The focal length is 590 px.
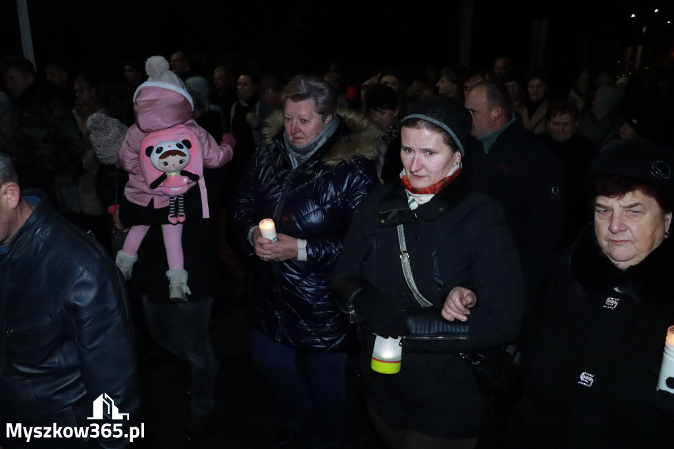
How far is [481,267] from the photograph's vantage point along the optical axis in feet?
7.39

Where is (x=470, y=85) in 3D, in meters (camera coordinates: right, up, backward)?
(1.46, 1.52, -6.45)

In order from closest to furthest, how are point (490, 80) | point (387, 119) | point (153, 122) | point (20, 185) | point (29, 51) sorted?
point (20, 185), point (153, 122), point (490, 80), point (387, 119), point (29, 51)

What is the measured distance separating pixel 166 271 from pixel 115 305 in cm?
140

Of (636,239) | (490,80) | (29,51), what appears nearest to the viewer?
(636,239)

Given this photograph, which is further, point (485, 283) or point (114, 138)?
point (114, 138)

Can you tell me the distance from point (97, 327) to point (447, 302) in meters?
1.24

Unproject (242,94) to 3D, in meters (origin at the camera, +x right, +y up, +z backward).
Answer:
(-1.25, 1.72, -7.80)

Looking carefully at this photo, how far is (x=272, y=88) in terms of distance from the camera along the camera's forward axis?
23.1 feet

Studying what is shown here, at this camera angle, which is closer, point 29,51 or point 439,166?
point 439,166

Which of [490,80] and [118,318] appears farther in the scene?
[490,80]

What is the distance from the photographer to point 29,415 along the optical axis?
2023mm

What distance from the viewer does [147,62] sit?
3.69 m

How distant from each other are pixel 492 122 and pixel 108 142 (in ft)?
7.99

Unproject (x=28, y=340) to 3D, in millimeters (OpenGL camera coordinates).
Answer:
(-1020, -384, -1947)

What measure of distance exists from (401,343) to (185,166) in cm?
174

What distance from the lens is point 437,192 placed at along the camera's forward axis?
2.36 m

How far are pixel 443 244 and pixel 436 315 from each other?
0.28m

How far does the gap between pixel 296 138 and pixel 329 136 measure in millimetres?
181

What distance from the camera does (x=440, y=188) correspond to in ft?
7.75

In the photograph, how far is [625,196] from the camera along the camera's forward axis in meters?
1.98

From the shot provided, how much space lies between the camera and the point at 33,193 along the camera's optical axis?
6.79 feet

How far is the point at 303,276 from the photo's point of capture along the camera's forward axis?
3.18 meters
